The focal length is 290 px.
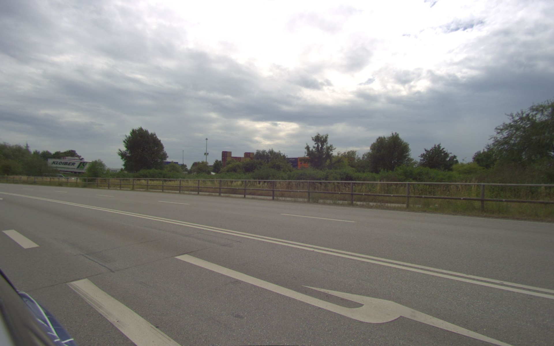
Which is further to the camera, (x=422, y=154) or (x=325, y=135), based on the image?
(x=422, y=154)

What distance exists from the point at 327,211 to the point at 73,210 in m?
10.9

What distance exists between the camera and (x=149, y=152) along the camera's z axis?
219 ft

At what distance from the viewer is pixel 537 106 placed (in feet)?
61.1

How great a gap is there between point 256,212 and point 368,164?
5012 centimetres

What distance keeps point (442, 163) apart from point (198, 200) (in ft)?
178

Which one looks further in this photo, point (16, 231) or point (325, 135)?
point (325, 135)

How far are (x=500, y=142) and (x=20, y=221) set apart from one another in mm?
26655

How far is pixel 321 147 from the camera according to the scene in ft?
145

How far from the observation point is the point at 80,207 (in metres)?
13.5

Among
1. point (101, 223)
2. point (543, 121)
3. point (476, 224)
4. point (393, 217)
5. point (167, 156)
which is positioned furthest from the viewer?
point (167, 156)

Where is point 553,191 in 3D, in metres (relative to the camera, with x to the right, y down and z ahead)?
(13.06, 0.86, 13.37)

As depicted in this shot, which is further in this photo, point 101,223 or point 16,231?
point 101,223

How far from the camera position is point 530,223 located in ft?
28.4

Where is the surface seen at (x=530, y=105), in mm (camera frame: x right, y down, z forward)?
(16667, -4155, 18642)

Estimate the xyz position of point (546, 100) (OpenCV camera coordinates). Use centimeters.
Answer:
(1726, -439, 1811)

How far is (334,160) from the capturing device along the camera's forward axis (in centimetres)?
4655

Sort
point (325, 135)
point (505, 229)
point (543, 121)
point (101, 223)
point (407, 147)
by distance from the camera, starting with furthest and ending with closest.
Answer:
point (407, 147) → point (325, 135) → point (543, 121) → point (101, 223) → point (505, 229)

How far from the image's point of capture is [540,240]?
6.21 metres

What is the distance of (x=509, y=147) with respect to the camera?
1982cm

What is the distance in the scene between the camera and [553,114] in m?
17.5

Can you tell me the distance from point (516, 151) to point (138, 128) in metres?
71.3

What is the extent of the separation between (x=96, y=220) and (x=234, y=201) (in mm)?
7545
